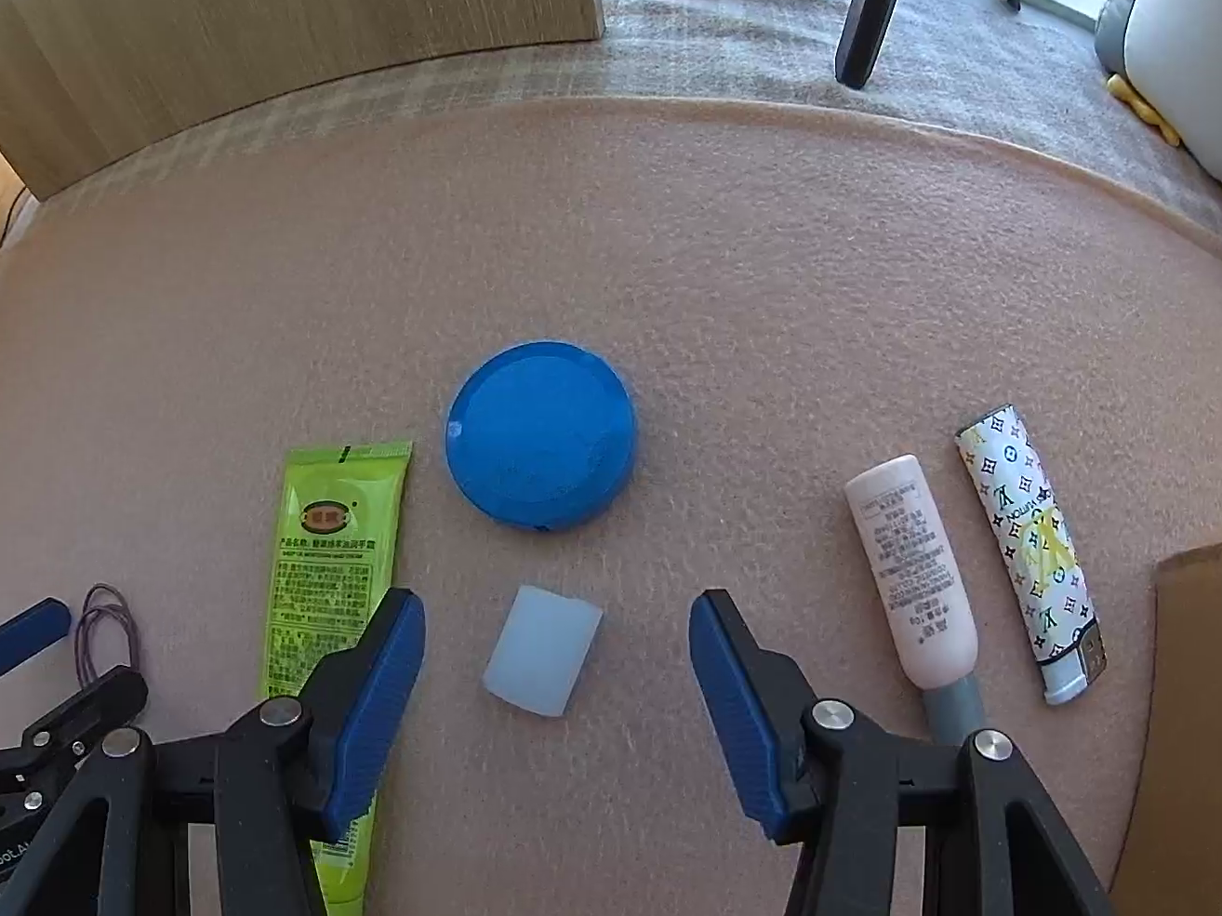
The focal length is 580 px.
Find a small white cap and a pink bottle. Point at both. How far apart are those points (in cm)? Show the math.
Small white cap: pixel (541, 649), depth ≈ 13.0 cm
Pink bottle: pixel (911, 574), depth ≈ 11.0 cm
Gap in the image plane ≈ 8.6 cm
Depth gap = 13.0 - 11.0 = 2.0 cm
Straight-line distance = √(gap in the image plane² + depth gap²) = √(8.6² + 2.0²) = 8.8 cm
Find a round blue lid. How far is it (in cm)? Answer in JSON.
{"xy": [541, 433], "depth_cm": 14.5}
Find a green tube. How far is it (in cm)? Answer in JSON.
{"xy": [329, 589], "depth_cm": 15.0}
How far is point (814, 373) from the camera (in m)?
0.146
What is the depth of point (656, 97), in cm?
19.1
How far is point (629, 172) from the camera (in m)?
0.181
